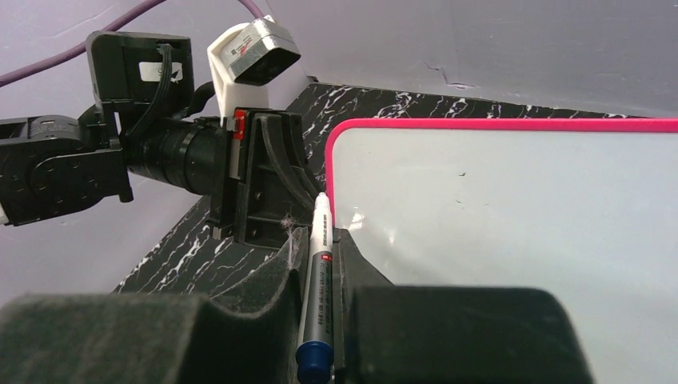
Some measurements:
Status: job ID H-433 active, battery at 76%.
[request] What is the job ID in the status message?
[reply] The job ID is H-433.
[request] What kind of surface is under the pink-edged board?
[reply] A black marbled surface
[request] Please determine how far apart the whiteboard marker @ (x=318, y=271) and the spot at pixel (x=449, y=26) are. Measure in metres.
[reply] 0.529 m
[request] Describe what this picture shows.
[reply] A gripper holds a marker beside a white board with a pink edge on a black marbled surface, with another black robot arm at the left.
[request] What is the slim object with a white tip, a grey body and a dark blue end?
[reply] It is a marker pen.
[request] depth of the spot at pixel (x=48, y=27)
Measure in metres.
[reply] 0.496 m
